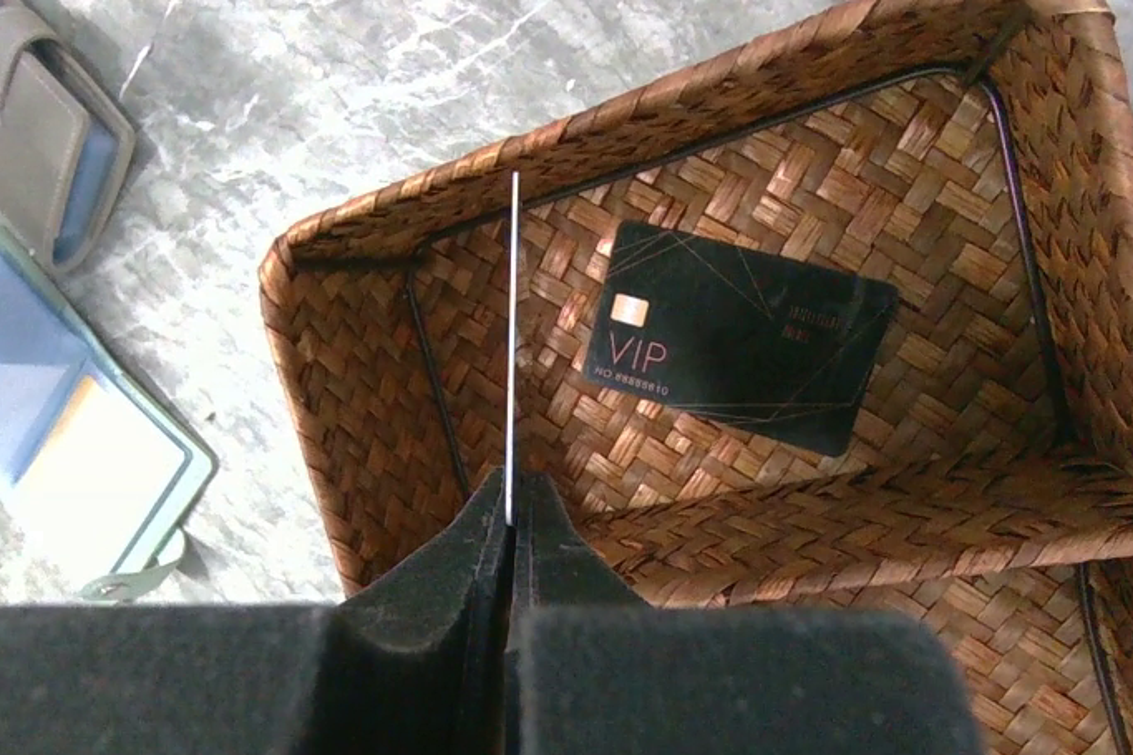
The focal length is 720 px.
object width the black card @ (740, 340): 54 millimeters
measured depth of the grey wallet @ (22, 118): 281 millimeters
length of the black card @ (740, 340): 85 millimeters
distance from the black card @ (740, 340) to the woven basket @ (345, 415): 122 millimeters
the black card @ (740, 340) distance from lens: 224 millimeters
